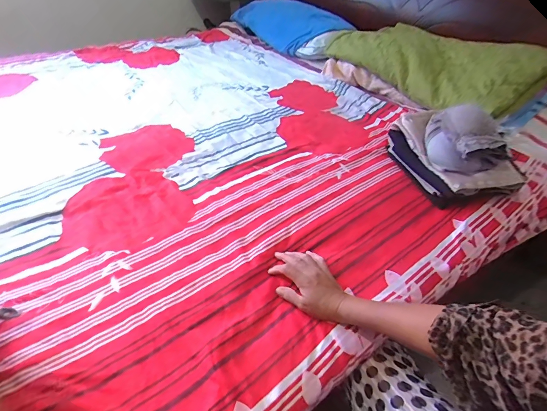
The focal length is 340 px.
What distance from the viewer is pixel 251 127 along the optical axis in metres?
1.04

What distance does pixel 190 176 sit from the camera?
845mm

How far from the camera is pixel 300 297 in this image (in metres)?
0.60

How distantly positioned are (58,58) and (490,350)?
1816 mm

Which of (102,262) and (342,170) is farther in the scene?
(342,170)

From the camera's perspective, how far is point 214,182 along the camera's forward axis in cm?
82.2

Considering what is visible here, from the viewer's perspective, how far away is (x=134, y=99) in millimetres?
1181

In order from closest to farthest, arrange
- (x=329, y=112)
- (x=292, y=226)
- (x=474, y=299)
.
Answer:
(x=292, y=226)
(x=329, y=112)
(x=474, y=299)

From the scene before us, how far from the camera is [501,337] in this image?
0.37 meters

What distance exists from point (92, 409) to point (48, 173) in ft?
1.92

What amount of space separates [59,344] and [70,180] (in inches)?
16.70

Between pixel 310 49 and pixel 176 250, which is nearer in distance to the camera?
pixel 176 250

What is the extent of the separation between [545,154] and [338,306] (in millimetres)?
930

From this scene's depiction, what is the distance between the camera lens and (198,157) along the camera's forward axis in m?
0.90

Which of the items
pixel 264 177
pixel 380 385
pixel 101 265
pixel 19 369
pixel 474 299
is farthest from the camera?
pixel 474 299

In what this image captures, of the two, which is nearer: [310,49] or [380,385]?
[380,385]

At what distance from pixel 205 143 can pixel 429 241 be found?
24.81 inches

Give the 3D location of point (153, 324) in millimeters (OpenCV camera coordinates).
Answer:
(-190, 189, 537)

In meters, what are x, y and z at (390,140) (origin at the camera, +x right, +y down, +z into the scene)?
(0.335, -0.187, 0.980)

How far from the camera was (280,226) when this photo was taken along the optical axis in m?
0.73

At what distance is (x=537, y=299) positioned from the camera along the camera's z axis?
1375 millimetres

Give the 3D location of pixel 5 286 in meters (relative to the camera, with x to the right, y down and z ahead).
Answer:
(-0.453, 0.138, 0.578)

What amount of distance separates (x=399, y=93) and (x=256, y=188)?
79.4 cm
